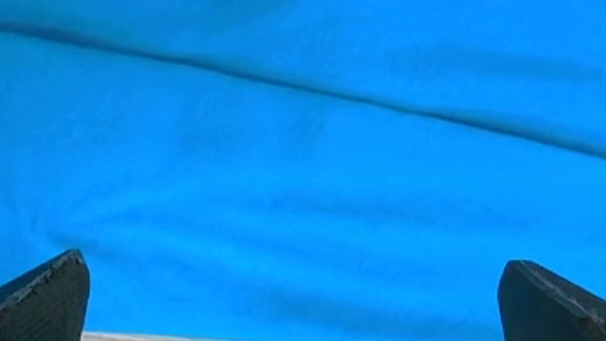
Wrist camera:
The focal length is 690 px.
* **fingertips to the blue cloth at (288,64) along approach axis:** 127 millimetres
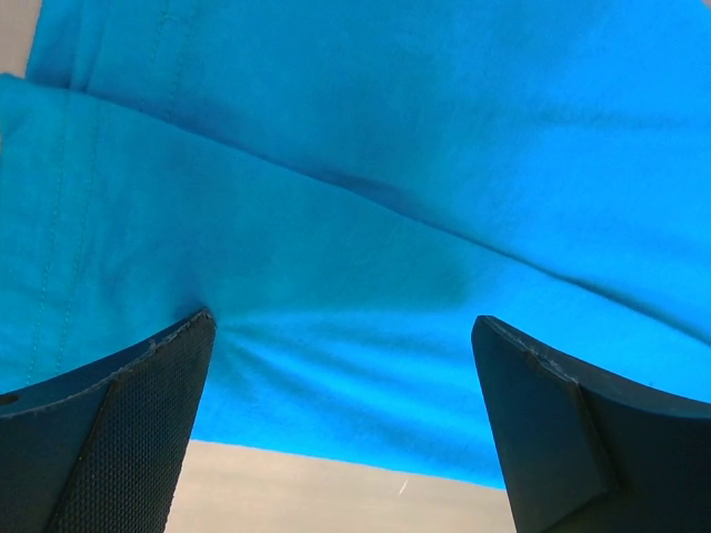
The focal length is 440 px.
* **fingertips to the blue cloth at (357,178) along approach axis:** 33 millimetres
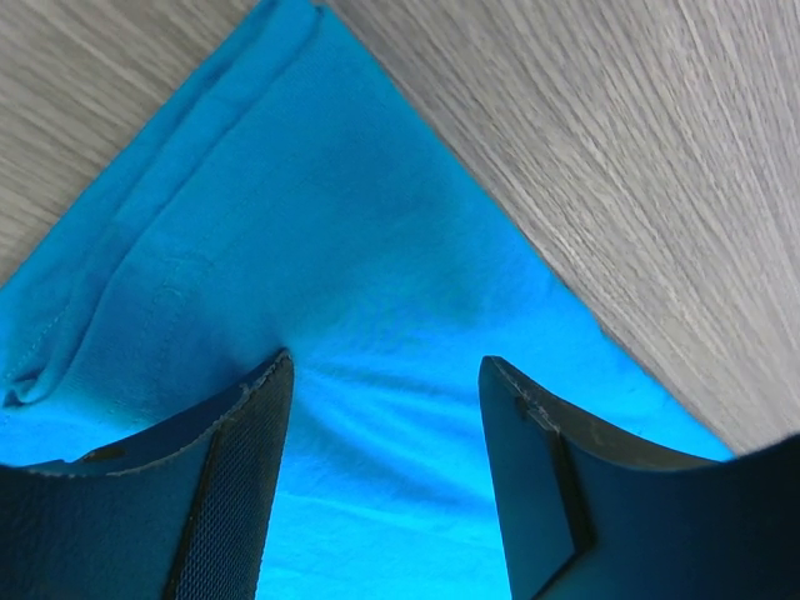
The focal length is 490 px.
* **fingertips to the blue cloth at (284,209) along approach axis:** 16 millimetres
